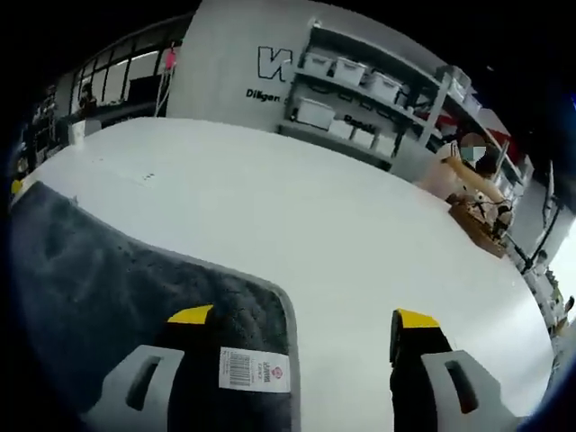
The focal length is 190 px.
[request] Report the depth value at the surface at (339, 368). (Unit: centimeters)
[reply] The surface at (339, 368) sits about 11 centimeters away.
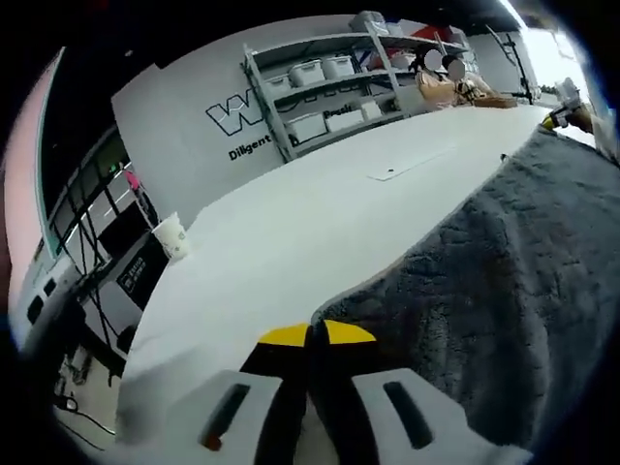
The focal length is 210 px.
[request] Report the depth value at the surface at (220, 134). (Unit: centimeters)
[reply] The surface at (220, 134) sits about 204 centimeters away.
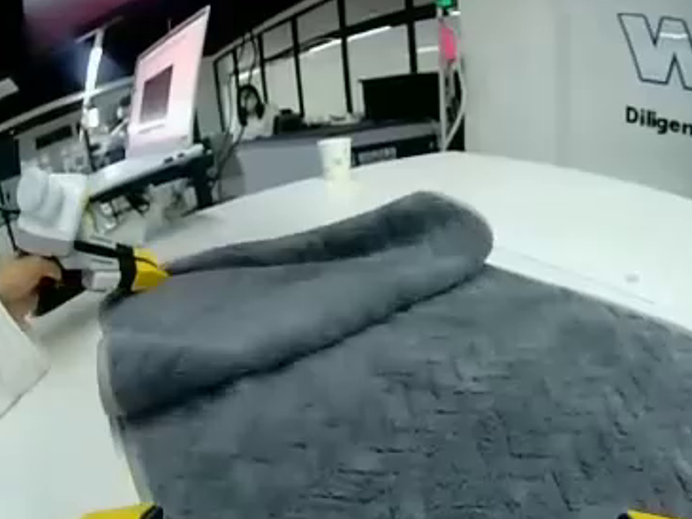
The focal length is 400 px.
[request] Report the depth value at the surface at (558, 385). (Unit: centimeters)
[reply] The surface at (558, 385) sits about 20 centimeters away.
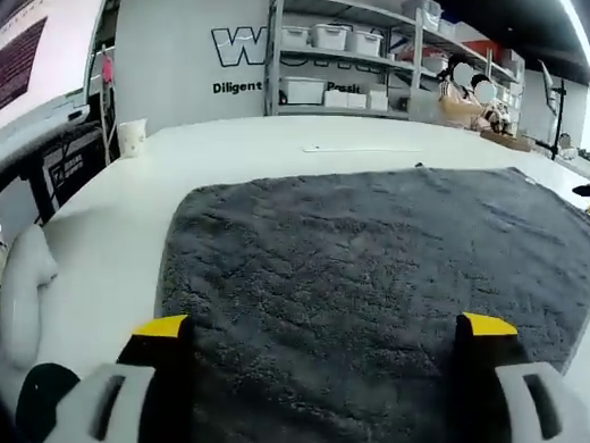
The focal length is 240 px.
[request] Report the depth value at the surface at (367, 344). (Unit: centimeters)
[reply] The surface at (367, 344) sits about 11 centimeters away.
